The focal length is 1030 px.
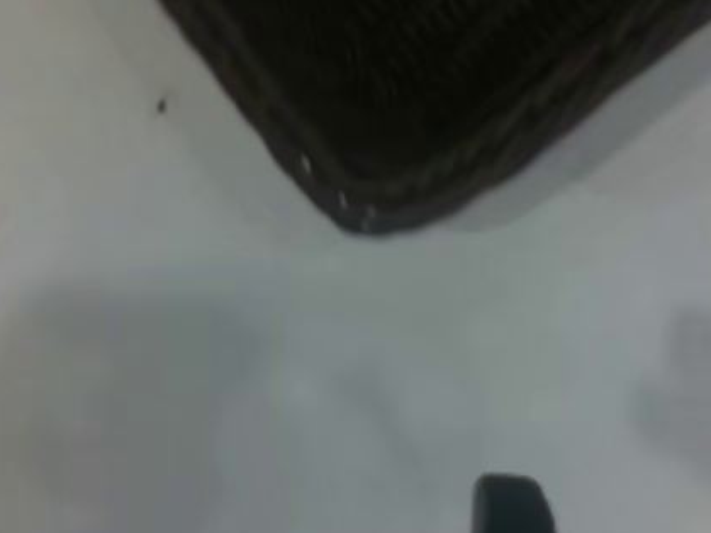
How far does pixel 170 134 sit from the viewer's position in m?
0.427

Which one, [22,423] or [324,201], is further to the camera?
[22,423]

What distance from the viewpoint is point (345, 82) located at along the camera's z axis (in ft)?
1.220

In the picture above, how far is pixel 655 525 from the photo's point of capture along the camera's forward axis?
0.364m

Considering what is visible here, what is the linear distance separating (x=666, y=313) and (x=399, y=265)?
9.8 centimetres

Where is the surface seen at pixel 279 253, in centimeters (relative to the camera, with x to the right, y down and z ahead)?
(-3.0, -0.5, 41.1)

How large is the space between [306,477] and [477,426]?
0.072 metres

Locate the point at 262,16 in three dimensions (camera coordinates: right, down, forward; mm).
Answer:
(-31, -83, 344)

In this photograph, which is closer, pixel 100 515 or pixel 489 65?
pixel 489 65

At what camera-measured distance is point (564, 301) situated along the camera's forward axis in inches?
14.78

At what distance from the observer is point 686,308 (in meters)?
0.362

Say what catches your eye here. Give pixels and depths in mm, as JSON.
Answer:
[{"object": "black basket", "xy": [481, 31], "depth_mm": 380}]

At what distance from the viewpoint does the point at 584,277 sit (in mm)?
374

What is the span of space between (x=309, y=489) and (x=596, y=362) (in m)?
0.122

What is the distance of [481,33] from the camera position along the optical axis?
0.380 metres

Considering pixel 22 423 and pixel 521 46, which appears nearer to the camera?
pixel 521 46

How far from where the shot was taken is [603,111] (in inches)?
14.70

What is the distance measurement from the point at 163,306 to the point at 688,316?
20.6 cm
